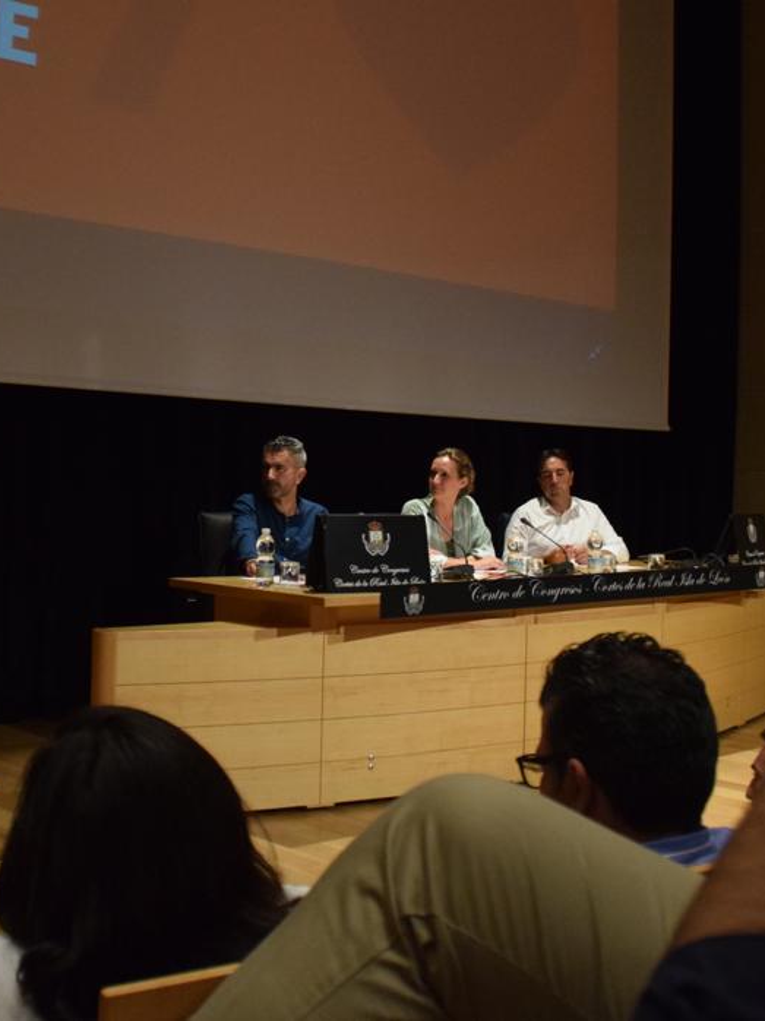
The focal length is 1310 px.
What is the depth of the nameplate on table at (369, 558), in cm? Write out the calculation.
Opposite edges: (309, 553), (429, 553)
Real size across the line of sight ≈ 39.4 cm
Size in pixels = 429 - 309 = 120 px
Depth = focal length × real size / size in pixels = 1310 × 39.4 / 120 = 430.1 cm
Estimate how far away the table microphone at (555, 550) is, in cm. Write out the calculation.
Opposite edges: (528, 517), (553, 572)
Real size across the line of sight ≈ 24.6 cm
Size in pixels = √((553 - 528)² + (572 - 517)²) = 60 px
Depth = focal length × real size / size in pixels = 1310 × 24.6 / 60 = 537.1 cm
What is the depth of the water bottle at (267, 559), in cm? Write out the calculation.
Opposite edges: (263, 528), (266, 584)
Real size across the line of sight ≈ 19.5 cm
Size in pixels = √((266 - 263)² + (584 - 528)²) = 56 px
Depth = focal length × real size / size in pixels = 1310 × 19.5 / 56 = 456.2 cm
